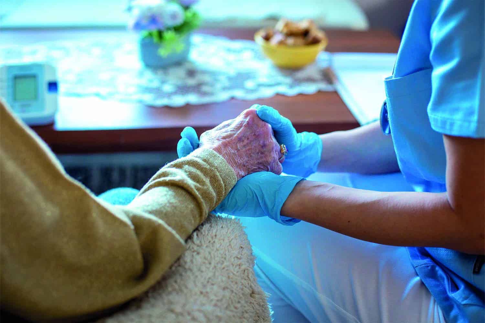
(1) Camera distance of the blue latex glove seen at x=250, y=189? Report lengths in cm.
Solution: The range from the camera to the blue latex glove seen at x=250, y=189 is 89.1 cm.
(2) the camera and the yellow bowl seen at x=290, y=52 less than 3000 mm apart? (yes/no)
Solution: Yes.
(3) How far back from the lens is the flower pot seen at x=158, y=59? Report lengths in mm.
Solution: In camera coordinates, the flower pot seen at x=158, y=59 has a depth of 1371 mm.
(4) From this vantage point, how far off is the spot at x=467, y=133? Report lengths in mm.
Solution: The camera is separated from the spot at x=467, y=133 by 743 mm.
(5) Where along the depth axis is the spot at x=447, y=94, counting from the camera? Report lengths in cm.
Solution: In this image, the depth of the spot at x=447, y=94 is roughly 77.0 cm.
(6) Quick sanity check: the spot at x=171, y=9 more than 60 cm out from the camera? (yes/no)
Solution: Yes.
